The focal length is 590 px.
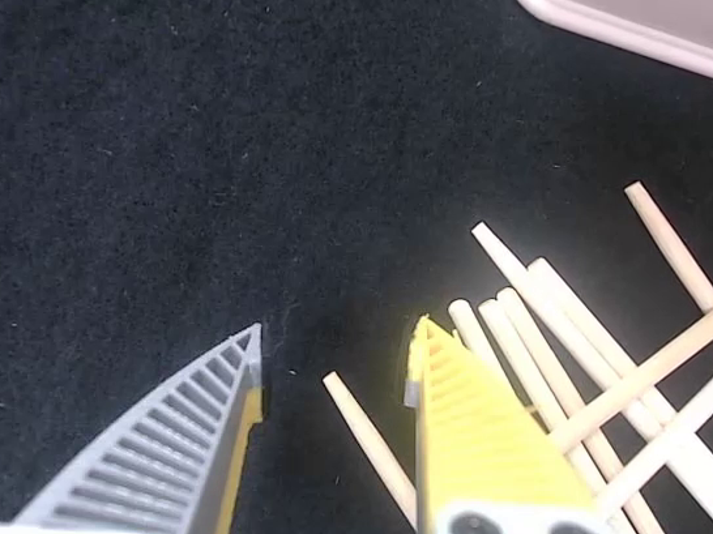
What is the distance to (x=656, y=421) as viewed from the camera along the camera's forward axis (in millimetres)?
154

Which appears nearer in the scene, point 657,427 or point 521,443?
point 521,443

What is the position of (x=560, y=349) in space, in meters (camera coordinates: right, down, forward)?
(0.052, 0.021, 0.156)

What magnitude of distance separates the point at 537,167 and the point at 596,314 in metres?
0.042

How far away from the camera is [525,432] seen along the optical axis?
0.100 m

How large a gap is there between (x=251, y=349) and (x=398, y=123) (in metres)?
0.075

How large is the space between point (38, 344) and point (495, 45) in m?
0.142

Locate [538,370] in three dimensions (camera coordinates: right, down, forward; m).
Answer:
(0.046, 0.026, 0.152)

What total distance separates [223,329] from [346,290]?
33mm

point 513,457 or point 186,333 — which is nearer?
point 513,457

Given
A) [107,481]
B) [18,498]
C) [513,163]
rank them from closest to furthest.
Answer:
[107,481], [18,498], [513,163]

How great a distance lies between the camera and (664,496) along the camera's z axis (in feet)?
0.510

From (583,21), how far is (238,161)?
3.98 inches

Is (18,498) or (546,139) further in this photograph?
(546,139)

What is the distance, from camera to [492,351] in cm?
15.3

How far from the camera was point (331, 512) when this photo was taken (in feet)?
0.483

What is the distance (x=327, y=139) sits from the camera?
0.156 m

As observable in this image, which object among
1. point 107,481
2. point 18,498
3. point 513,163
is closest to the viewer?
point 107,481

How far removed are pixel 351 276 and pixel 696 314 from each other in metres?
0.092

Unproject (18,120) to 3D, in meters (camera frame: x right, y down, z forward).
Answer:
(-0.086, -0.037, 0.148)

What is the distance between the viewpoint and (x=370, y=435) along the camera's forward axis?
14.9 cm

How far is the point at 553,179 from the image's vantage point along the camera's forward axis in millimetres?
162

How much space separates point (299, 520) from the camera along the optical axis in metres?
0.146
